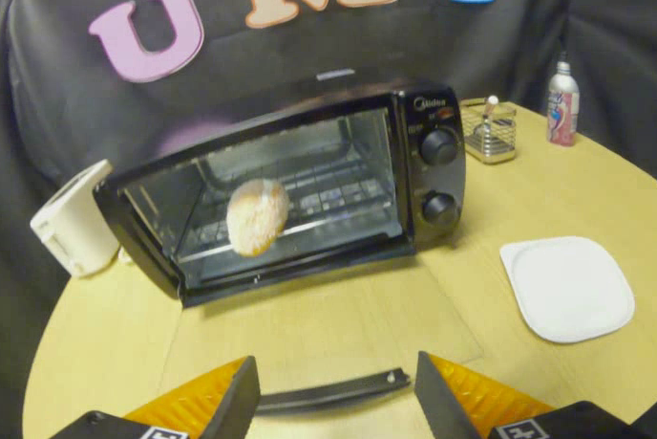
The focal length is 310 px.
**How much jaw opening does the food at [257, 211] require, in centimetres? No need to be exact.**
6cm.

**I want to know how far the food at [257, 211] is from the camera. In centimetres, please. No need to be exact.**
27cm.

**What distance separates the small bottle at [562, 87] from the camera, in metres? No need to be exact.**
0.42m.

